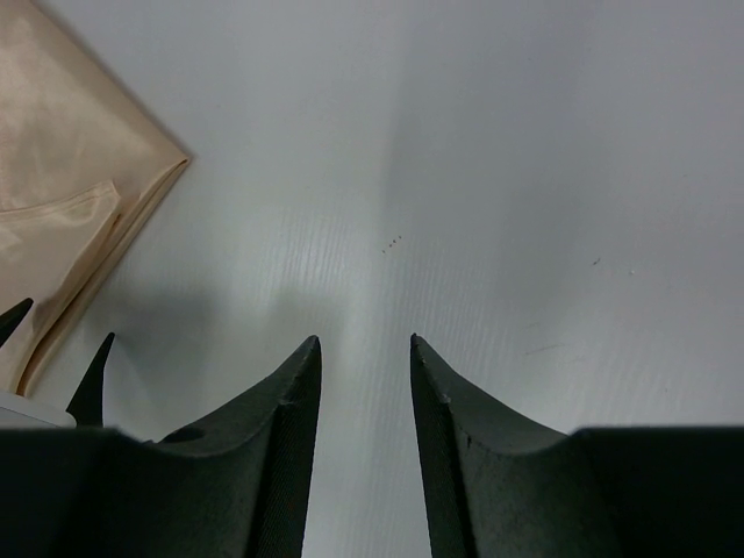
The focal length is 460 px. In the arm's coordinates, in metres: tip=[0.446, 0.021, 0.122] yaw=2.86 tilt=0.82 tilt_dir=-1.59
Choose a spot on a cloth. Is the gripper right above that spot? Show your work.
Cloth: at (73, 134)
Going straight down, the gripper lands at: (417, 301)
Gap right in the image: about -0.233 m
Gap up in the image: about 0.107 m
Image right, in the arm's axes = (cos(yaw), sin(yaw)) = (cos(2.86), sin(2.86)) = (-0.961, 0.278)
Image up, in the arm's axes = (-sin(yaw), cos(yaw)) = (-0.278, -0.961)
Move = gap right * image right + gap up * image up = -0.233 * (-0.961, 0.278) + 0.107 * (-0.278, -0.961) = (0.194, -0.168) m
New position = tip + move = (0.446, 0.021) + (0.194, -0.168) = (0.640, -0.147) m
Length of the move = sqrt(0.194^2 + (-0.168)^2) = 0.257 m
Lined up (within 0.02 m)? 0.257 >= 0.02, so no
